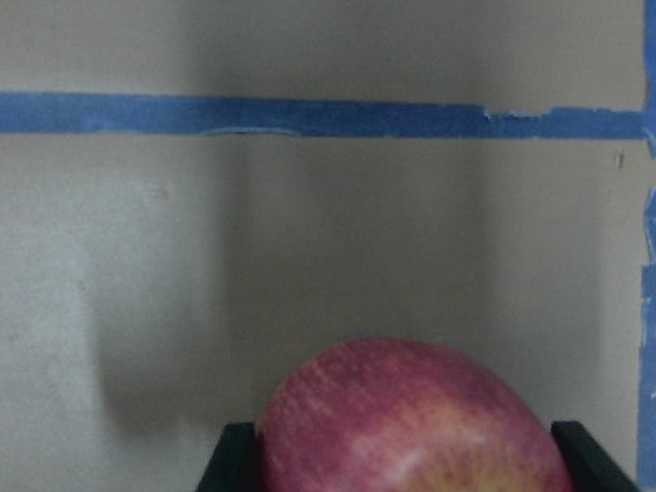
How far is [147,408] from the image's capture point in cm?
15.8

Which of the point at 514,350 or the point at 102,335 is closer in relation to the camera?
the point at 102,335

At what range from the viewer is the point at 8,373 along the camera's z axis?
15.0cm

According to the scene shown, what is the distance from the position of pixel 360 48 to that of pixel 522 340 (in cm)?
10.2

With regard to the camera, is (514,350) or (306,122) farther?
(514,350)

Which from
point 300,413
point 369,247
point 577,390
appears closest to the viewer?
point 300,413

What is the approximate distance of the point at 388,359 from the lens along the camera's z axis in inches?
6.18

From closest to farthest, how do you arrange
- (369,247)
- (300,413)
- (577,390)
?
(300,413) < (369,247) < (577,390)

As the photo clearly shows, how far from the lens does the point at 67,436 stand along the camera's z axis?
6.08 inches

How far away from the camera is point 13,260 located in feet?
0.483

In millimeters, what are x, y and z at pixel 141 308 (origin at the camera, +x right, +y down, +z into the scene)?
(-49, 16, 155)

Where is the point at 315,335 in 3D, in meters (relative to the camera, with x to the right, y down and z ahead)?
(-0.004, 0.026, 0.166)

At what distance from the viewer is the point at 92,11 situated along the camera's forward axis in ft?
0.476

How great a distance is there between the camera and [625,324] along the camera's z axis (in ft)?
0.623

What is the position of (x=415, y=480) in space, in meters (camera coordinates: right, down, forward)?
(0.019, 0.050, 0.125)

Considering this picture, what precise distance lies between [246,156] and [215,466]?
0.254 ft

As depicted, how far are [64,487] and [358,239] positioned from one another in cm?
10.1

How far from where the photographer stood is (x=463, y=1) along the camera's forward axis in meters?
0.166

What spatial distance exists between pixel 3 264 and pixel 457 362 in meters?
0.121

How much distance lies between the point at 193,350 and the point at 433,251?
0.074 m

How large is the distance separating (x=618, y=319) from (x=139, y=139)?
0.519 feet

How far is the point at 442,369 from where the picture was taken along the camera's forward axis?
0.154 meters

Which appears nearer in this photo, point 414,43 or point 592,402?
point 414,43
